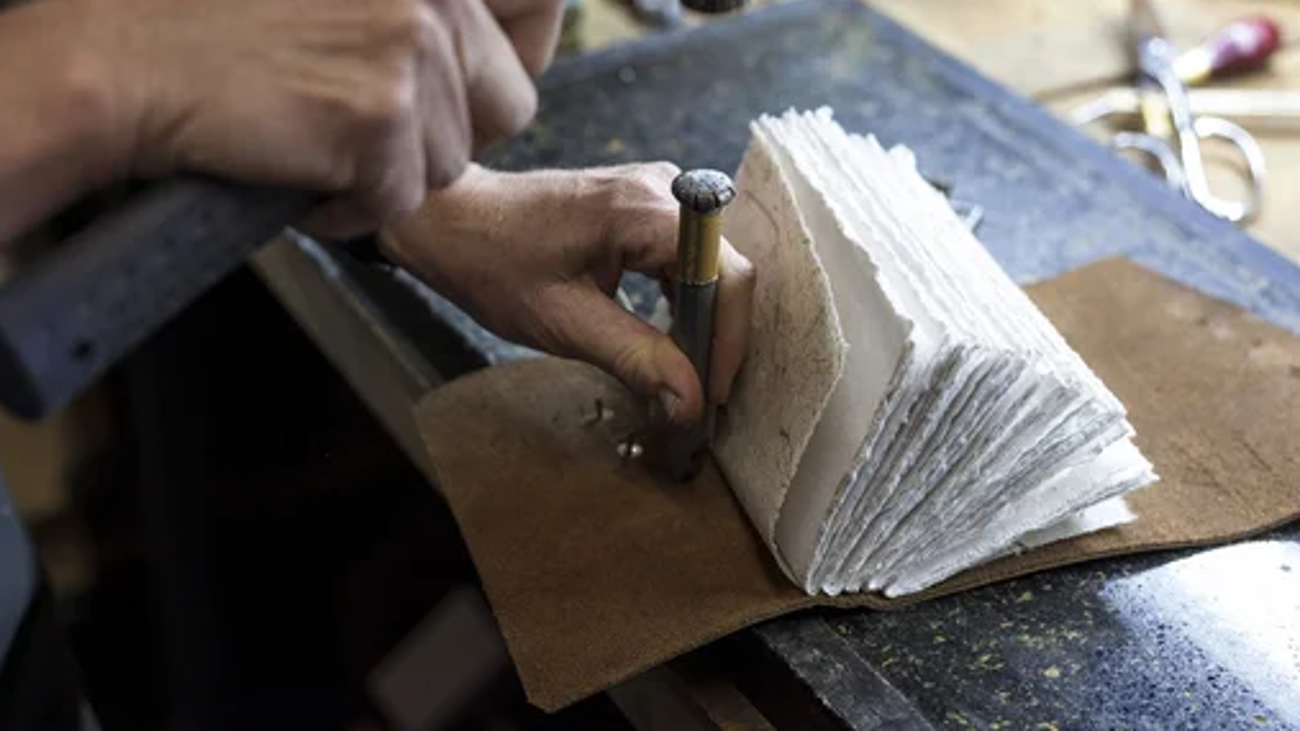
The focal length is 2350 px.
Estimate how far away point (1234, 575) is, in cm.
89.8
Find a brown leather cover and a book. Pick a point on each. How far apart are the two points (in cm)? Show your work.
Brown leather cover: at (711, 568), depth ≈ 89.9 cm
Book: at (898, 378), depth ≈ 84.7 cm
Difference in the image plane ≈ 10.1 cm
Depth difference = 89.9 - 84.7 = 5.2 cm
Total distance = √(difference in the image plane² + depth difference²) = √(10.1² + 5.2²) = 11.4 cm
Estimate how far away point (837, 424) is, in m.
0.876
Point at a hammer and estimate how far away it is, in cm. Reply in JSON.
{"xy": [234, 221], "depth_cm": 76.3}
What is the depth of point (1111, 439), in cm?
89.2
